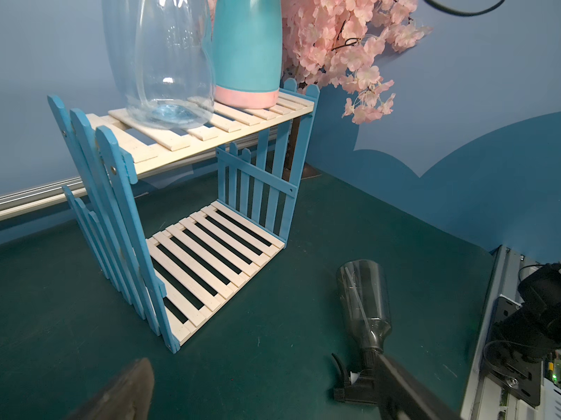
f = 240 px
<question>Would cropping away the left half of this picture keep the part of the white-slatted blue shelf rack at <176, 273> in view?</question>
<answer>No.</answer>
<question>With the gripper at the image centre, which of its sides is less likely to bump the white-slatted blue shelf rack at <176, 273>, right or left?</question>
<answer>Right.</answer>
